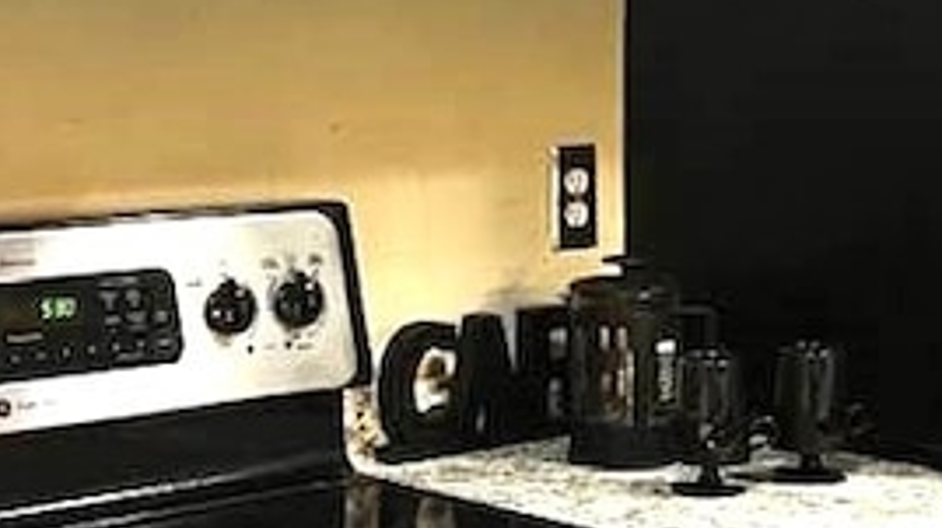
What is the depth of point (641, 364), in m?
2.385
